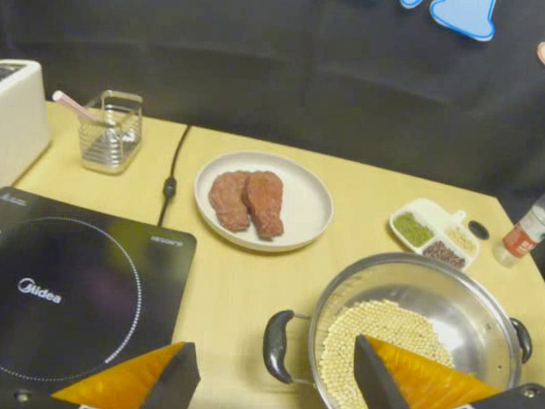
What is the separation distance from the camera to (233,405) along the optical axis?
0.271 metres

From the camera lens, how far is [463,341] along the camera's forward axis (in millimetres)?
331

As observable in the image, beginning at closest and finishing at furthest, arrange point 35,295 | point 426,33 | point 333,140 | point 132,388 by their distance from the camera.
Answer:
point 132,388 → point 35,295 → point 426,33 → point 333,140

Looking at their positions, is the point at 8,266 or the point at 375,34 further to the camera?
the point at 375,34

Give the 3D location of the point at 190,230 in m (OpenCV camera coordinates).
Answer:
(-0.109, 0.040, 0.429)

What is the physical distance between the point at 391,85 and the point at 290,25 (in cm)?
21.8

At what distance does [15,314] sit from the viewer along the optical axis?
21.7 cm

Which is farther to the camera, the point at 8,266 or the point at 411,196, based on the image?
the point at 411,196

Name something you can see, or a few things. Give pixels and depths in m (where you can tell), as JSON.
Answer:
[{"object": "steel pot", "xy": [418, 287], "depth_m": 0.369}, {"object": "cable", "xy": [170, 181]}, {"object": "black induction cooktop", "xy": [52, 301], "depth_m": 0.245}, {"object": "straw", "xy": [72, 103]}]

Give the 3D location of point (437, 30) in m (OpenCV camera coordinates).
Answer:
(0.280, -0.333, 0.436)

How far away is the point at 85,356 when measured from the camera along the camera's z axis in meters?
0.216

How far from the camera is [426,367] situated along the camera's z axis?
0.337ft

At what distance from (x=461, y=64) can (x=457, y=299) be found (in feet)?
1.501

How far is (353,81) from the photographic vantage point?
1.751 feet

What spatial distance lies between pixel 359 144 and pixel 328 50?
223mm

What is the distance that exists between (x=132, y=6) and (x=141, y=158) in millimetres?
305

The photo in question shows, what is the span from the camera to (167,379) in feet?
0.335

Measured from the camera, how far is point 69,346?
21.8 centimetres
